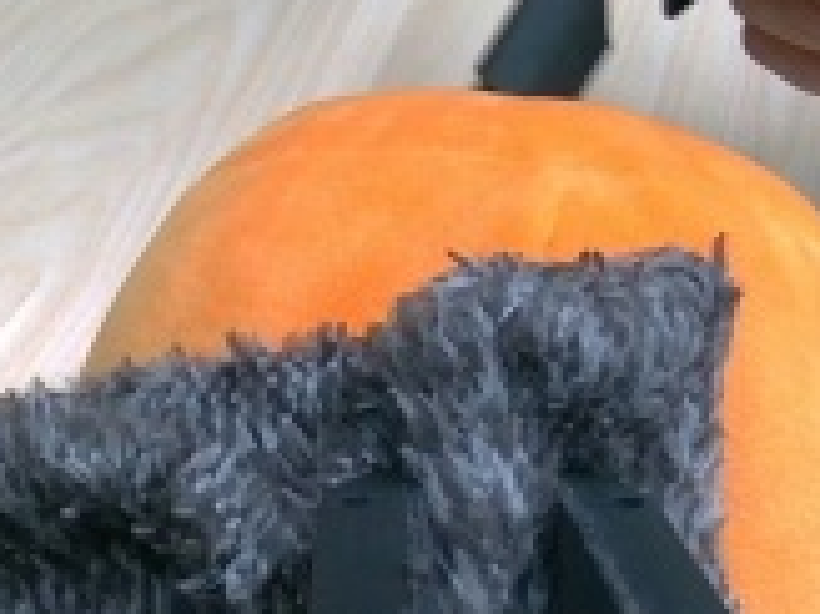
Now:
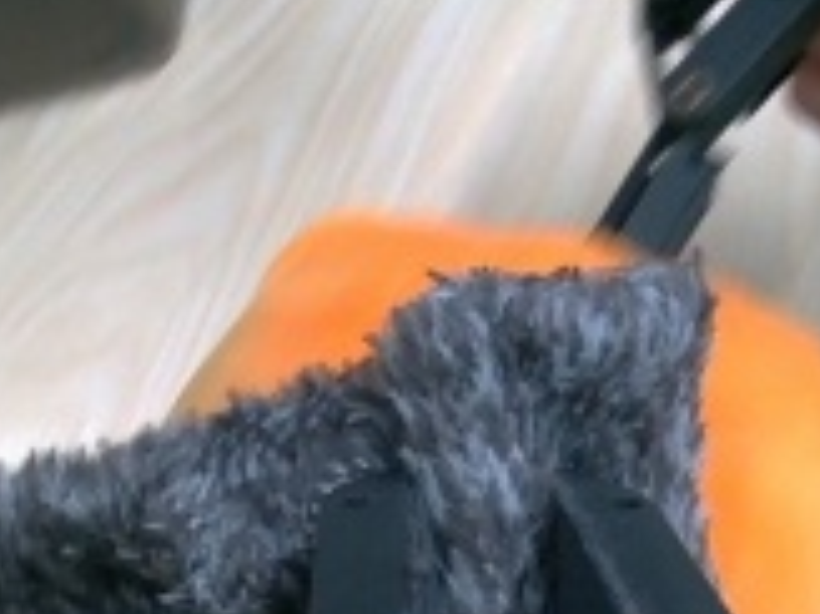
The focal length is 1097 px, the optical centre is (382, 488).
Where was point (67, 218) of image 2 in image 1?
[27, 81]
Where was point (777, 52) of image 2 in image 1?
moved
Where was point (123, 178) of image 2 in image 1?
[87, 48]
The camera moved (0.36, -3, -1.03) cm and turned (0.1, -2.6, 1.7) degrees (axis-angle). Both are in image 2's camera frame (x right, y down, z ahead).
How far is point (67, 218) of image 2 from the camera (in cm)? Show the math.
Match in image 1: (27, 81)
Lens distortion: small
With the camera's turn undone = (27, 81) rotated by (-0.1, 2.6, -1.7) degrees = (70, 99)
Disparity in y = 99 - 218 = -119 px
Pixels from centre = 99 - 488 = -389 px
Depth = (focal length * move down - pixels from centre * move ahead) / disparity = (1097 * (-3) - (-389) * (-1.03)) / (-119) = (-3291 - 400.67) / (-119) = -3691.67 / (-119) = 31.0 cm
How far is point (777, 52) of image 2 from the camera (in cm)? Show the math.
Match in image 1: it moved, so can't triangulate
Depth ~ 18.4 cm
